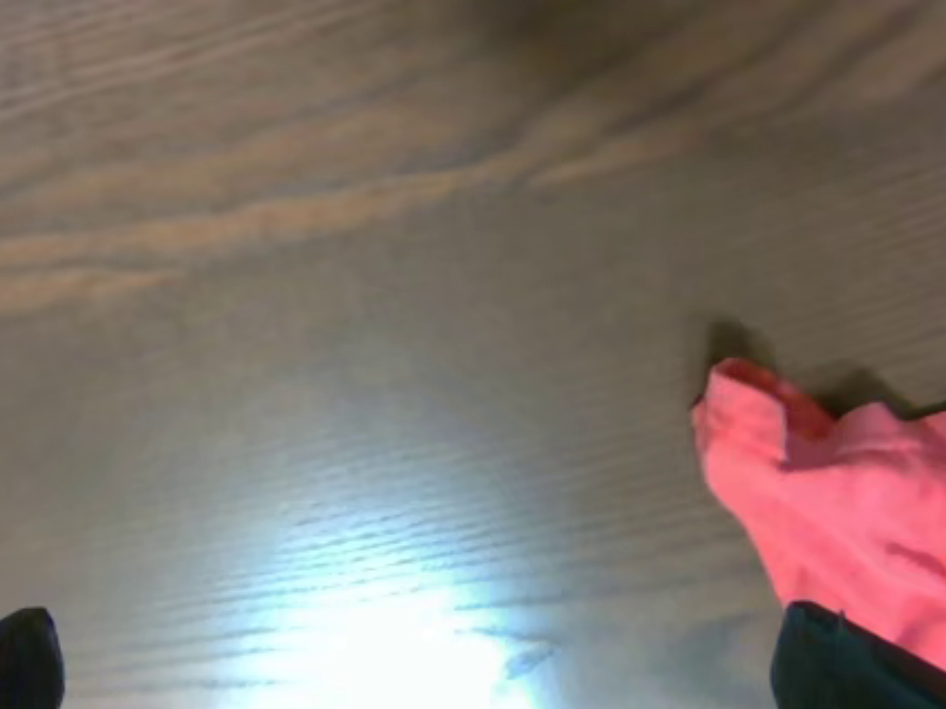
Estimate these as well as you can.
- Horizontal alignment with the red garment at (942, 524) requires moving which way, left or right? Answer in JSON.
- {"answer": "right"}
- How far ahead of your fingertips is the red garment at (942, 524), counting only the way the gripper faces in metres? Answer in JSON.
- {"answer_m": 0.131}
